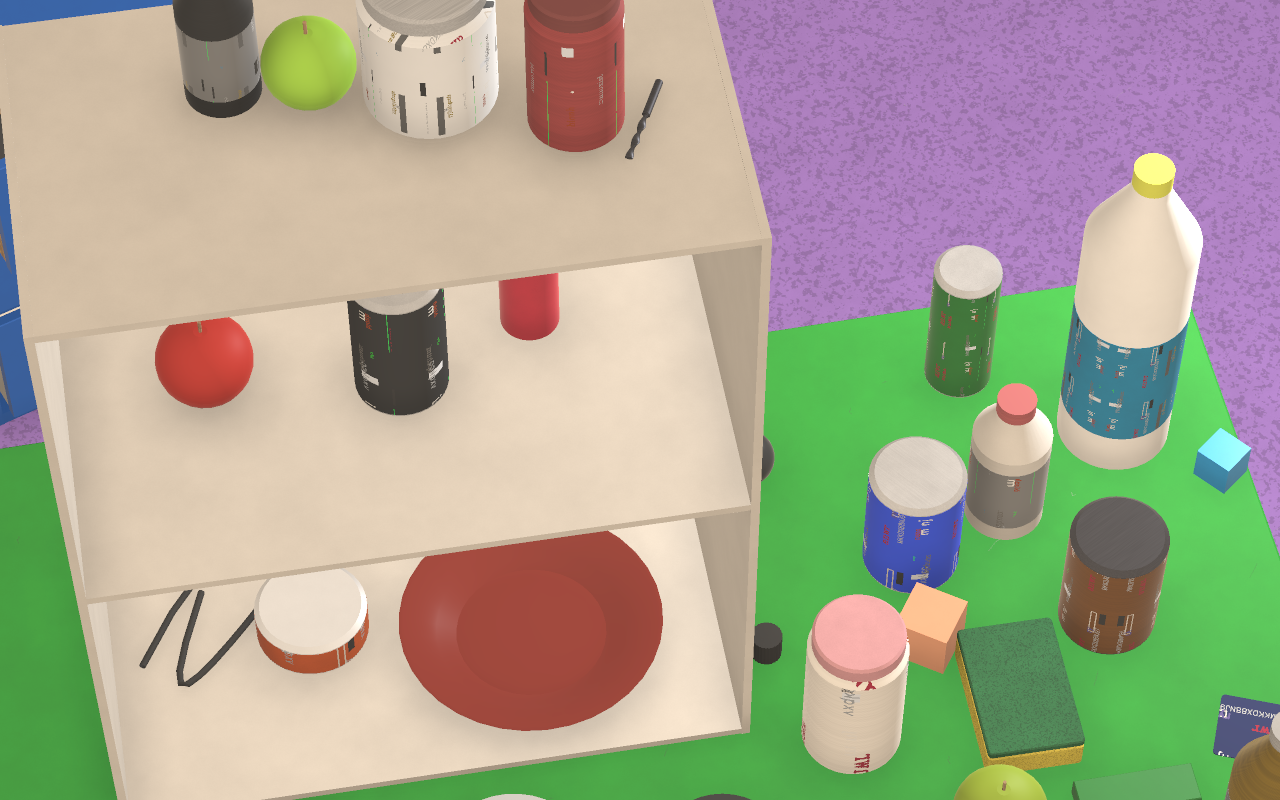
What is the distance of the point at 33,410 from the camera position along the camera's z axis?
402.5 cm

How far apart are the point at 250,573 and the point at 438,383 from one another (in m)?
0.191

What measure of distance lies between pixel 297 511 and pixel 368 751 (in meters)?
0.289

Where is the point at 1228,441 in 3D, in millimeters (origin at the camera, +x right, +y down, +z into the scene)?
(458, 32, 3011)

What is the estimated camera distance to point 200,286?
7.870 ft

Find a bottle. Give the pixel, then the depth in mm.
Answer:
(1129, 320), 2883 mm

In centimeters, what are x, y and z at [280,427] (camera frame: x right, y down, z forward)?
(-25.0, 1.9, 269.0)

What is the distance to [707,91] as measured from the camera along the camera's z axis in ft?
8.190

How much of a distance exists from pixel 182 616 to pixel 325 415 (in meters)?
0.315

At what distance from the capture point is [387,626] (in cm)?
293.5

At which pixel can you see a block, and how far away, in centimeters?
(1222,460), 300.0 centimeters

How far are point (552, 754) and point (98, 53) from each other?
666 mm

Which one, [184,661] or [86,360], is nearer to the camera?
[86,360]

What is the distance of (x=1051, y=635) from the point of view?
2901 mm

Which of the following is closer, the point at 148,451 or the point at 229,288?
the point at 229,288

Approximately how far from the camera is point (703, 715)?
2.887 m

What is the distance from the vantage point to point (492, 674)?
290.4 cm

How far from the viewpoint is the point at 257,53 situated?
246.6 cm

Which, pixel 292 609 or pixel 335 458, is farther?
pixel 292 609
